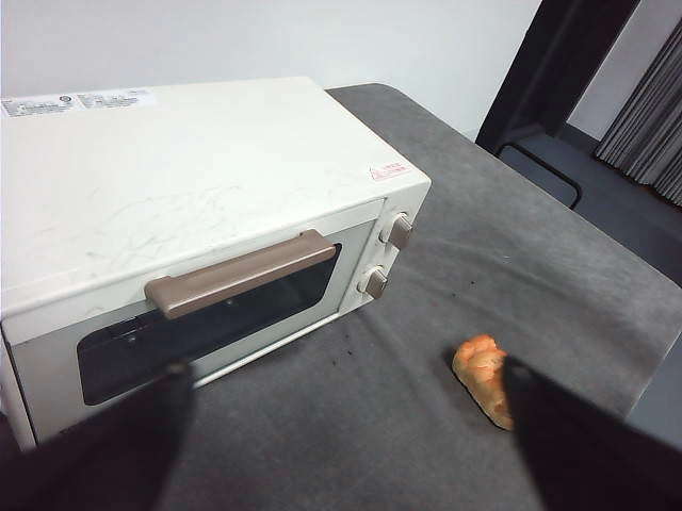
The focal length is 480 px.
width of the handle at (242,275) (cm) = 2.5
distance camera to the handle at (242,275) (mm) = 320
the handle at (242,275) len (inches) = 5.3
